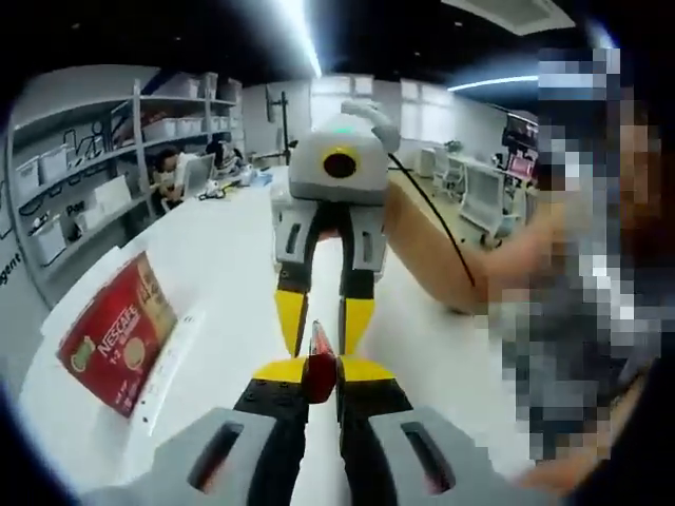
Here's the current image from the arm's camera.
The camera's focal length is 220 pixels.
Find the depth of the spot at 203,148.
A: 228.9 inches
B: 111.0 inches
C: 53.8 inches
D: 26.1 inches
B
Find the depth of the spot at 381,252.
A: 3.4 inches
B: 6.7 inches
C: 13.2 inches
D: 1.7 inches
B
Find the depth of the spot at 204,239.
A: 14.1 inches
B: 25.7 inches
B
Find the depth of the spot at 197,251.
A: 12.5 inches
B: 23.3 inches
B
Find the depth of the spot at 152,150.
A: 304.3 inches
B: 75.8 inches
C: 37.8 inches
D: 151.9 inches
B
